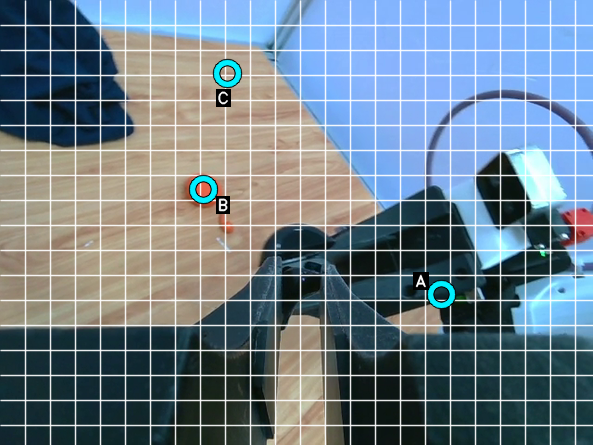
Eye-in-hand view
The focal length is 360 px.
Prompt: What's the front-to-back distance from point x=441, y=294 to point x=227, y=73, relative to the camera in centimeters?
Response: Along the optical axis, point x=227, y=73 is offset behind point x=441, y=294 by 47.6 centimetres.

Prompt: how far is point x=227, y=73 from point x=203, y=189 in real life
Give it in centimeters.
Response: From point x=203, y=189 to point x=227, y=73 it is 32.7 centimetres.

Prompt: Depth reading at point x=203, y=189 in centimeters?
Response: The camera sees point x=203, y=189 at a depth of 48.4 centimetres.

